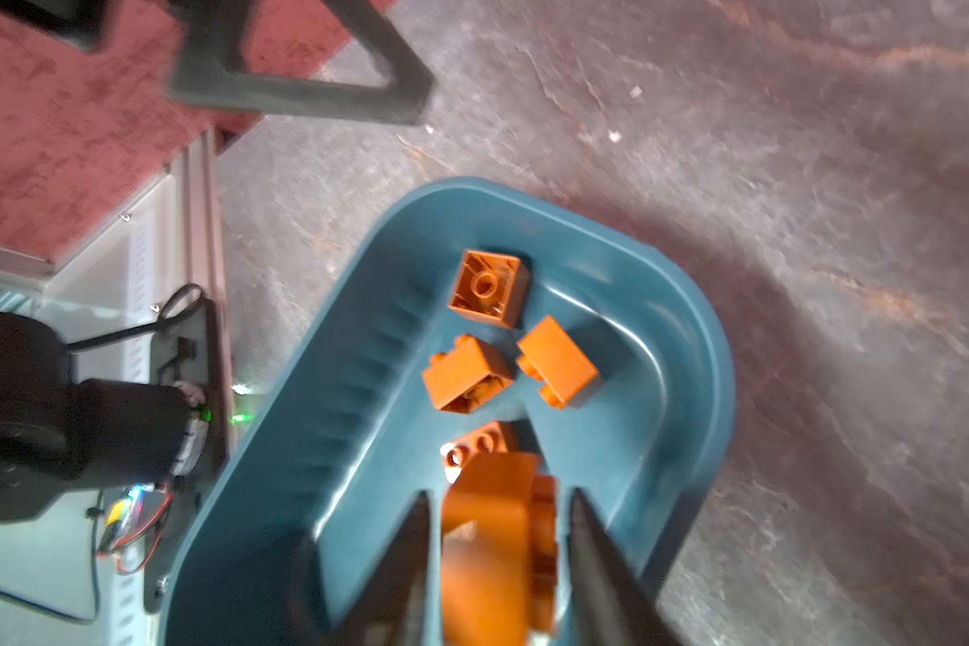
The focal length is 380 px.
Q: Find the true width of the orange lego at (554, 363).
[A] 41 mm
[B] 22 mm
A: B
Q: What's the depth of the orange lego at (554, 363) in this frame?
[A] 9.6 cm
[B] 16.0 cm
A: B
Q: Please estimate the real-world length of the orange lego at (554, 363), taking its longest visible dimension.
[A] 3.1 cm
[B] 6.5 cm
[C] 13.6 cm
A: A
